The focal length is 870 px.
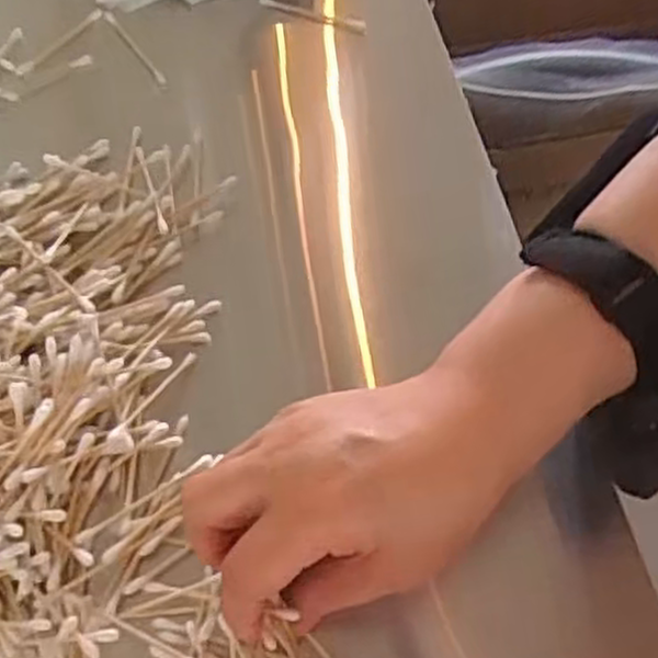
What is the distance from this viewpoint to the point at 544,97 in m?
0.63

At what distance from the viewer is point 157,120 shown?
0.58 meters

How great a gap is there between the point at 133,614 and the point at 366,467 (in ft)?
0.42

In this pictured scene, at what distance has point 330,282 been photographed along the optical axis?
2.342ft

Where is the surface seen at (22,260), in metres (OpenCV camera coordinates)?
(-0.155, -0.034, 0.429)

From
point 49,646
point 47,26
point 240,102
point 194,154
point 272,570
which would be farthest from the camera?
point 47,26

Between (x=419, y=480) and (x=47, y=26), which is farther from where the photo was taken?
(x=47, y=26)

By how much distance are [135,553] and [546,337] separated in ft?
0.63

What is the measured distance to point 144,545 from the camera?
370 mm

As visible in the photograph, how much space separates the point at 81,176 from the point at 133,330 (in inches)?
4.18

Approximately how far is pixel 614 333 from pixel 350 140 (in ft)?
1.12

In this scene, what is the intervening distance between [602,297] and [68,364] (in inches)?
9.06

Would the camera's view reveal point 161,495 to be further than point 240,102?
No

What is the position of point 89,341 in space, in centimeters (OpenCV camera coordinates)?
(-11.3, 0.6, 40.1)

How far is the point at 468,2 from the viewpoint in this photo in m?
0.68

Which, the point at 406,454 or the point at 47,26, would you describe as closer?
the point at 406,454

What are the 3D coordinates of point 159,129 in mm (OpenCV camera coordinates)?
(-117, -135, 591)

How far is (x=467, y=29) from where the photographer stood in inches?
27.48

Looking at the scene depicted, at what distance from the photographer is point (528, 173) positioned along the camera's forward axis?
68.4 centimetres

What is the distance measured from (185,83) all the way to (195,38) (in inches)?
1.12

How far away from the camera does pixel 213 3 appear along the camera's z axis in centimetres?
55.4

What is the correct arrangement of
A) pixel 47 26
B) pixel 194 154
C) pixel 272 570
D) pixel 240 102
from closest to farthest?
1. pixel 272 570
2. pixel 194 154
3. pixel 240 102
4. pixel 47 26

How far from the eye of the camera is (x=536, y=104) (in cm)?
62.7
